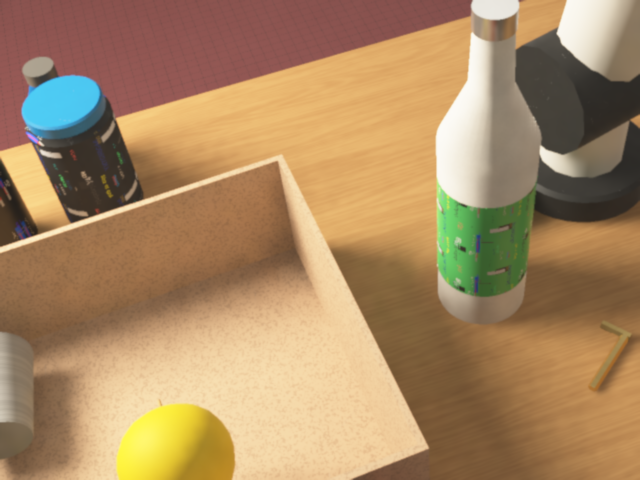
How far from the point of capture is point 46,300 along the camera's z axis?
78.2 centimetres

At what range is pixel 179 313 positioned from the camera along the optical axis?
32.00 inches

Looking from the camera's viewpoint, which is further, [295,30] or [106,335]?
[295,30]

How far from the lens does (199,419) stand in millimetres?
613

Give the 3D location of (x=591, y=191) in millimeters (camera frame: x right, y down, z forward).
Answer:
(247, -44, 813)

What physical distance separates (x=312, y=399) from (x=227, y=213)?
178 millimetres

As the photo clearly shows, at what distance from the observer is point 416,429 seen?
58.3 centimetres

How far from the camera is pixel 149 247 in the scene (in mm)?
780

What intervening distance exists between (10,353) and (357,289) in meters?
0.30

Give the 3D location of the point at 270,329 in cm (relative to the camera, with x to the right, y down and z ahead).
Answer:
(-4.4, 7.9, 79.0)

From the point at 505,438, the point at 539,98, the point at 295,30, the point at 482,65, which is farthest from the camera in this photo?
the point at 295,30

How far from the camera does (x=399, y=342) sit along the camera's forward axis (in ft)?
2.53

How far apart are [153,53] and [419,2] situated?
0.64 metres

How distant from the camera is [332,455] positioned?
705mm

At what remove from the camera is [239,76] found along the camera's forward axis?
2.02 m

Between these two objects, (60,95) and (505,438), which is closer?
(505,438)

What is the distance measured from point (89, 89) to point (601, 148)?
0.47 m
